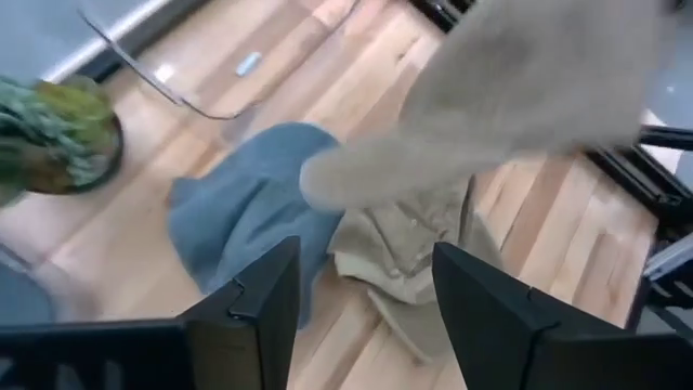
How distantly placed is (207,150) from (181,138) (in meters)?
0.031

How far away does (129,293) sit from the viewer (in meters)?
0.345

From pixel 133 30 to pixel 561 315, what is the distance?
0.481 meters

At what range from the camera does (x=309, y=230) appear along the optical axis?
0.355 metres

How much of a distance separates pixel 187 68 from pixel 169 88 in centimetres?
3.3

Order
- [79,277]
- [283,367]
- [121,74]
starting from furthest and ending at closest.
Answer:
[121,74] → [79,277] → [283,367]

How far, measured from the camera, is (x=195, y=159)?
1.293 ft

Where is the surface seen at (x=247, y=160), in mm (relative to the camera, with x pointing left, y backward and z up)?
(112, -386, 41)

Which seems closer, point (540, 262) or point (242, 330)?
point (242, 330)

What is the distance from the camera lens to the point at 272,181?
358 millimetres

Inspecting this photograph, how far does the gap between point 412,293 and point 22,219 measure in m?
0.405

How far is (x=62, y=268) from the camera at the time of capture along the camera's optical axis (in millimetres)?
334

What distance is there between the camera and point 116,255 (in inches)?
13.77

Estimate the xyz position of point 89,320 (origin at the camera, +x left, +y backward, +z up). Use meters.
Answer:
(0.247, -0.330, -0.116)

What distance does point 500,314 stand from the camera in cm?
7.0

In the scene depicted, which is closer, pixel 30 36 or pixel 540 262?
pixel 30 36

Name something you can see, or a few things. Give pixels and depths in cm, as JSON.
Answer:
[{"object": "blue-grey hat", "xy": [250, 218], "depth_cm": 33.7}, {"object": "potted plant", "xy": [49, 134], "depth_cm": 27.9}]

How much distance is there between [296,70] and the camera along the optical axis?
1.500ft
